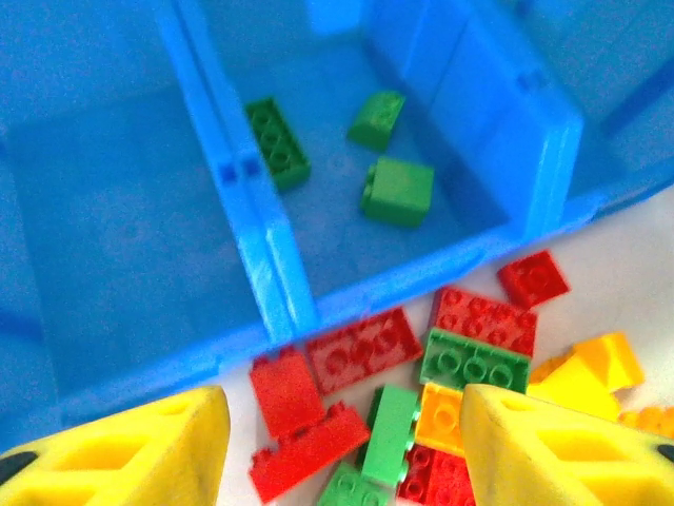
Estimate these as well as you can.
1. Estimate the longer green brick at 394,410's real width, not how big it looks in the image. Measure in centimetres. Number only.
2.4
2. Quick question, how long is the longer green brick at 394,410 in centimetres? Number only.
4.8
3. how long is the green lego at 371,131 actually, not in the image
Measure in centimetres. Number only.
4.1
